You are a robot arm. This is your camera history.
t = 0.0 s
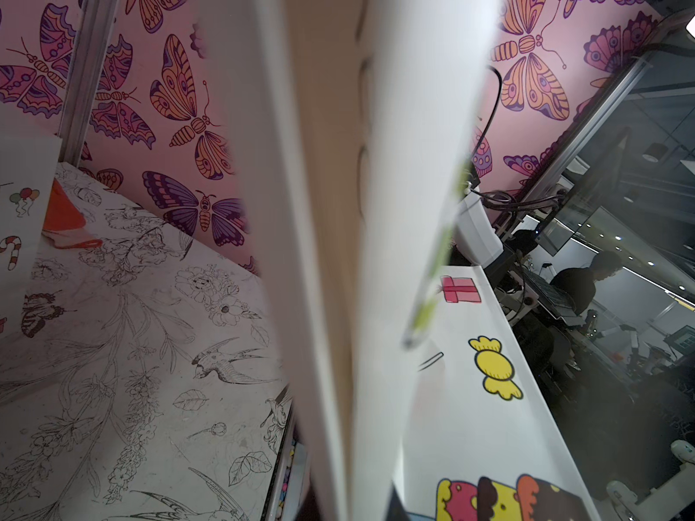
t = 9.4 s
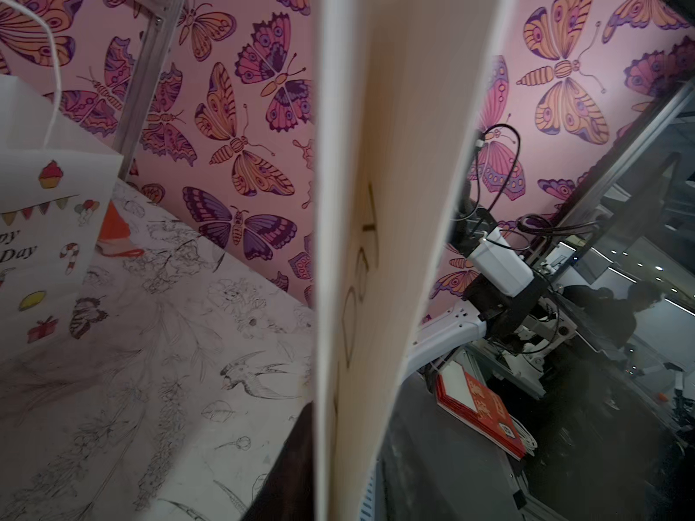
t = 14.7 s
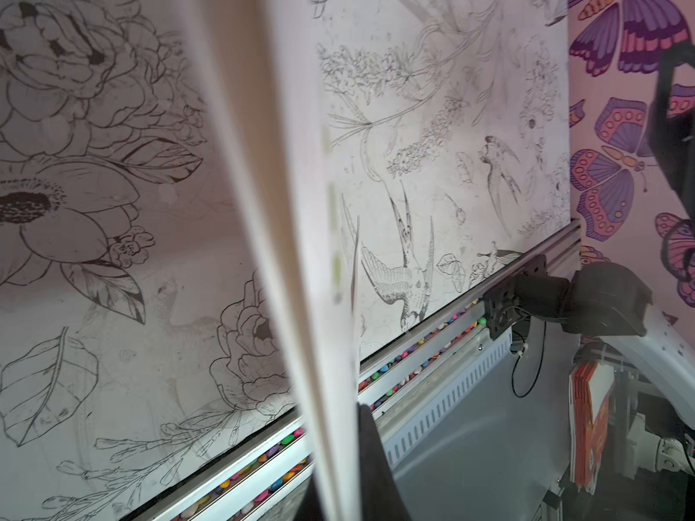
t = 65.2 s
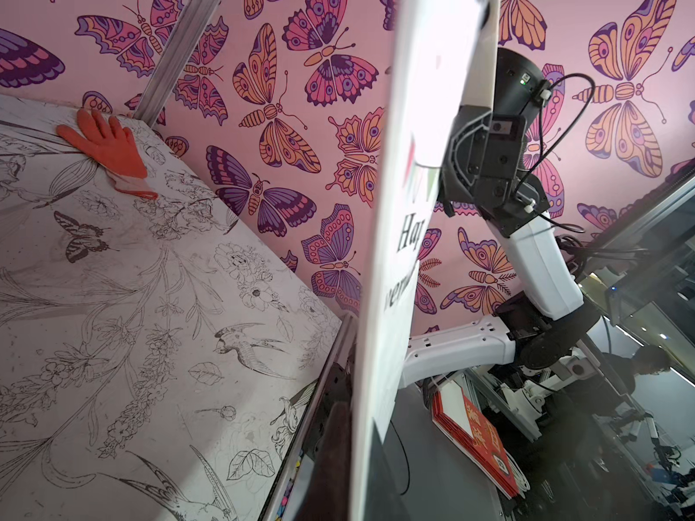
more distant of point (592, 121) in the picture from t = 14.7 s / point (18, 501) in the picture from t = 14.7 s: Point (592, 121) in the picture from t = 14.7 s
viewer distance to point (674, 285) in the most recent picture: 53.4 centimetres
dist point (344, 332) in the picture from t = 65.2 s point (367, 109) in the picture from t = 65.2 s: 48.5 centimetres
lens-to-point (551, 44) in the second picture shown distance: 57.0 centimetres
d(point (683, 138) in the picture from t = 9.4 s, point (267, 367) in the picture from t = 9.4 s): 92.8 centimetres
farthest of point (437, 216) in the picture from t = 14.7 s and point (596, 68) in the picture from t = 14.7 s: Point (596, 68) in the picture from t = 14.7 s
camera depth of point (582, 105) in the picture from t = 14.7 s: 56.1 centimetres
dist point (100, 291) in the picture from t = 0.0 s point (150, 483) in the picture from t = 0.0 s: 30.9 centimetres
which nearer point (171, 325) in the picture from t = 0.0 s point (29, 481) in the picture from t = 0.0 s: Point (29, 481) in the picture from t = 0.0 s
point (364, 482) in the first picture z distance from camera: 6.2 centimetres
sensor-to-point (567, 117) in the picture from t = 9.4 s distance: 60.3 centimetres
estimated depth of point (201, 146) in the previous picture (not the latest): 19.9 centimetres
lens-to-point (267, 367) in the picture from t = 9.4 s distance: 56.8 centimetres
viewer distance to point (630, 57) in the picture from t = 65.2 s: 53.3 centimetres
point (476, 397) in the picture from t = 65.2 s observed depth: 105.7 centimetres
